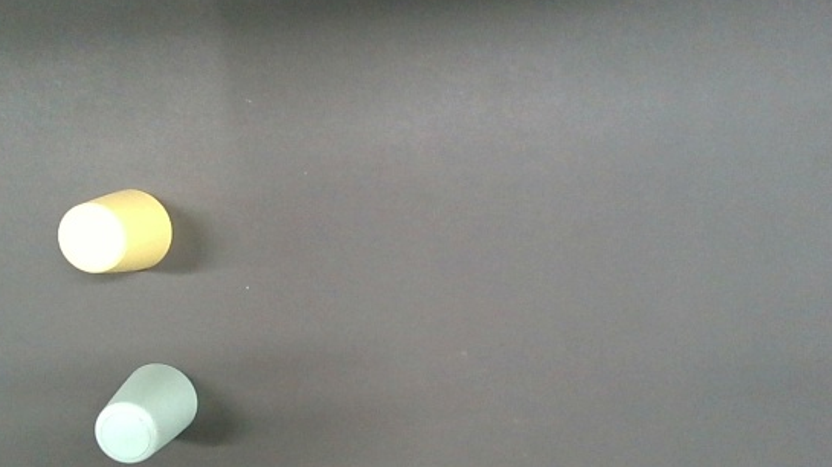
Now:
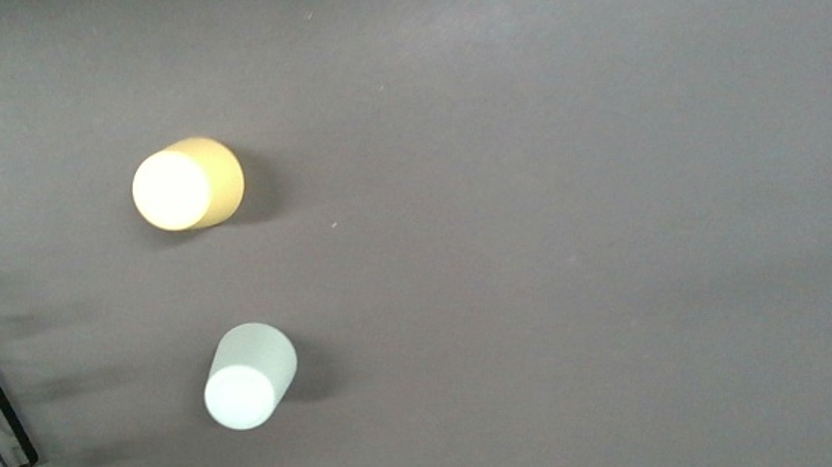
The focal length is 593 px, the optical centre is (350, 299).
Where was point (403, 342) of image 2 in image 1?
[298, 404]
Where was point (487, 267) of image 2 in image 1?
[384, 348]
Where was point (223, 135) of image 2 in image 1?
[158, 191]
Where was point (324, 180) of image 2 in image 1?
[244, 246]
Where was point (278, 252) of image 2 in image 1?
[194, 303]
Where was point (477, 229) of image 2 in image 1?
[378, 312]
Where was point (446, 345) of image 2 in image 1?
[338, 413]
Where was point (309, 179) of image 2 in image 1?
[231, 242]
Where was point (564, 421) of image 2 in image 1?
out of view
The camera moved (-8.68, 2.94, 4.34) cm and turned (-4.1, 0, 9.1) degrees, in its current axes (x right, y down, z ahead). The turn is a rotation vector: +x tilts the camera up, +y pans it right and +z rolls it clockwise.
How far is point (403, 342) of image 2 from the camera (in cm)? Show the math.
In image 1: (298, 404)
Lens distortion: small
Without the rotation = (298, 404) rotated by (4.1, 0, -9.1) degrees = (312, 368)
Parallax in x = 312 - 403 = -91 px
Pixels from centre = 312 - 350 = -38 px
Depth = (focal length × move right - pixels from centre × move ahead) / parallax = (593 × (-8.68) - (-38) × 4.34) / (-91) = (-5147.24 - (-164.92)) / (-91) = -4982.32 / (-91) = 54.8 cm
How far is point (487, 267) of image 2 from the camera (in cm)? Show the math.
In image 1: (384, 348)
Lens distortion: small
Without the rotation = (384, 348) rotated by (4.1, 0, -9.1) degrees = (388, 300)
Parallax in x = 388 - 487 = -99 px
Pixels from centre = 388 - 350 = 38 px
Depth = (focal length × move right - pixels from centre × move ahead) / parallax = (593 × (-8.68) - 38 × 4.34) / (-99) = (-5147.24 - 164.92) / (-99) = -5312.16 / (-99) = 53.7 cm
